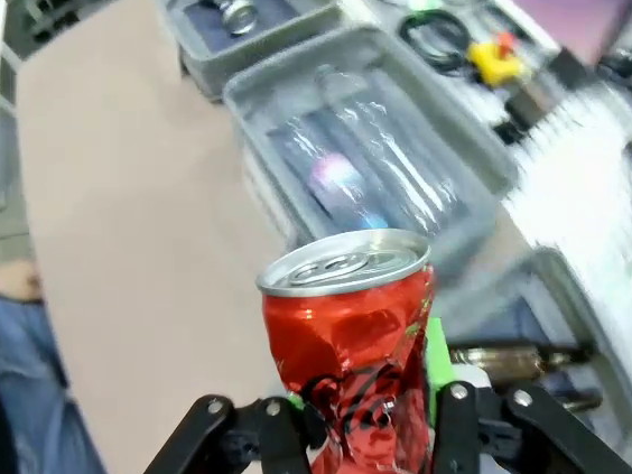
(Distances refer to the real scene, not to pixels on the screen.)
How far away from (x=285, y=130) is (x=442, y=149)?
20.0cm

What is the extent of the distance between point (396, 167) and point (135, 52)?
1.551ft

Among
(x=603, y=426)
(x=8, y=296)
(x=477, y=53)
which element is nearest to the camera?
(x=603, y=426)

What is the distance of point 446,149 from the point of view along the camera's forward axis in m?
0.470

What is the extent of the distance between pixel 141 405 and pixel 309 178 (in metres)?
0.334

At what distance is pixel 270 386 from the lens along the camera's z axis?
42.5 cm

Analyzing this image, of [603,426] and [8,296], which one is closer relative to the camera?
[603,426]

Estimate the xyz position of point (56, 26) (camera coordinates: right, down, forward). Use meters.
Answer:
(-1.427, -1.166, 1.698)

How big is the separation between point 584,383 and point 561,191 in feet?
1.207

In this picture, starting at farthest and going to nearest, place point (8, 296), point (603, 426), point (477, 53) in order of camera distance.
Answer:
point (477, 53), point (8, 296), point (603, 426)

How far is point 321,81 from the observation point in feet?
1.635

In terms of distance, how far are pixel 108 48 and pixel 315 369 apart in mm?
713

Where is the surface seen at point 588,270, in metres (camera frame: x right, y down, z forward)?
(0.462, 0.055, 0.579)

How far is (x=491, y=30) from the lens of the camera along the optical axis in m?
0.707

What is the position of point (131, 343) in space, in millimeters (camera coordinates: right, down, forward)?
(-223, 128, 445)

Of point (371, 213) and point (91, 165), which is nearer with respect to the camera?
point (371, 213)

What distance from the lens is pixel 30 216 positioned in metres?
0.505

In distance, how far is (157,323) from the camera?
0.452 meters

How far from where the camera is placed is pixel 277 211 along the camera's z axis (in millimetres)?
423

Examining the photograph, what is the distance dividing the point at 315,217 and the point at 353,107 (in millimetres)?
170

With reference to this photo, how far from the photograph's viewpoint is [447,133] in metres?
0.457

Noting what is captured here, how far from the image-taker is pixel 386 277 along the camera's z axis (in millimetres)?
114

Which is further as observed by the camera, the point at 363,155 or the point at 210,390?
the point at 363,155
